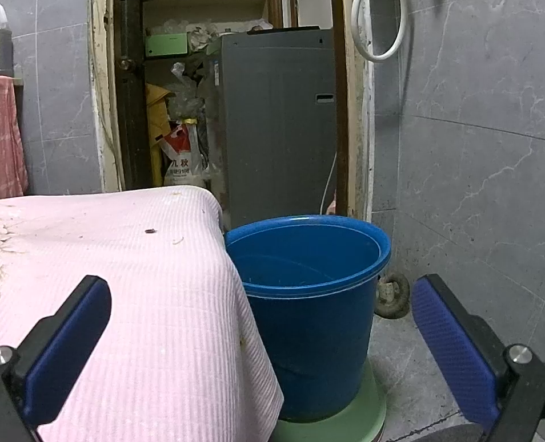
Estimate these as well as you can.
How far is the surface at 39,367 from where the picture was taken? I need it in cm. Roughly 6.3 cm.
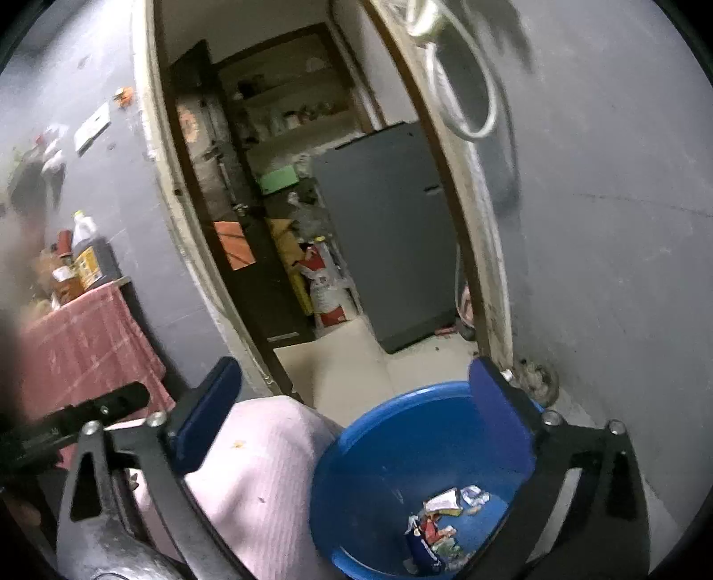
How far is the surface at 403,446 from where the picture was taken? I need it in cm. Roughly 34.6 cm.
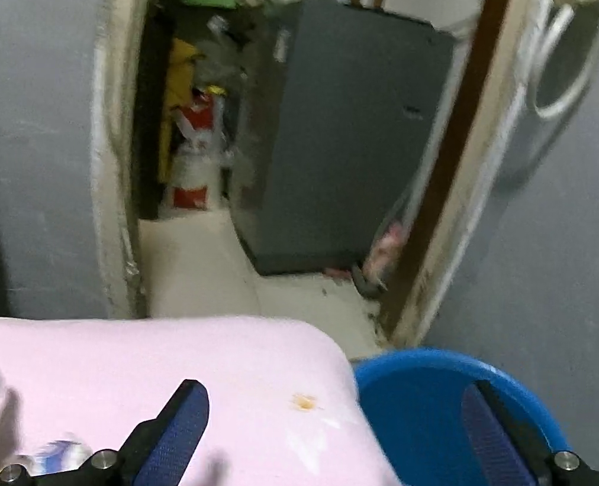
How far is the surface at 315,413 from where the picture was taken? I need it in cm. Roughly 19.6 cm.
